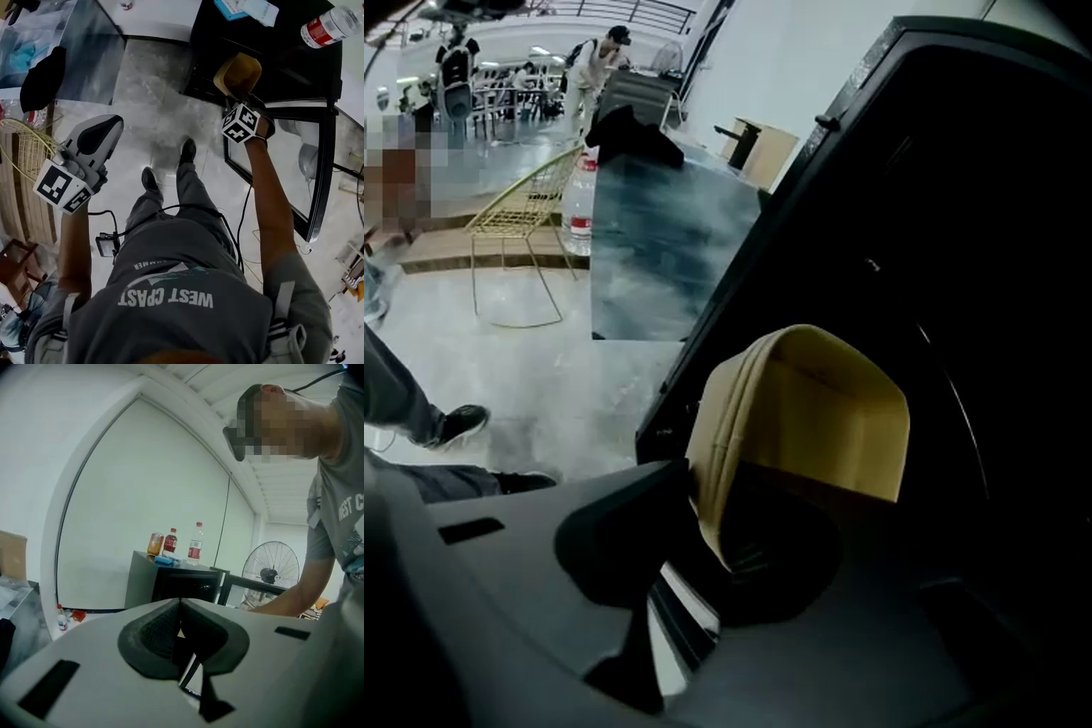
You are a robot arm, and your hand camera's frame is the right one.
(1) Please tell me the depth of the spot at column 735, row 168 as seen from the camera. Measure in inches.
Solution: ~24.3 inches.
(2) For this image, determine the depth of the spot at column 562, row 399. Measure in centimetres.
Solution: ~70.2 centimetres.
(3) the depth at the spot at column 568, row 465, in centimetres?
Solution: ~60.9 centimetres.
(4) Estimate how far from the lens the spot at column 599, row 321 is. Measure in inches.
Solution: ~31.4 inches.
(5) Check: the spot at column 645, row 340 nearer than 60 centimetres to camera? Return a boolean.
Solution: False
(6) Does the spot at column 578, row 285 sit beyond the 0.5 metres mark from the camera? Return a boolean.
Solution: True
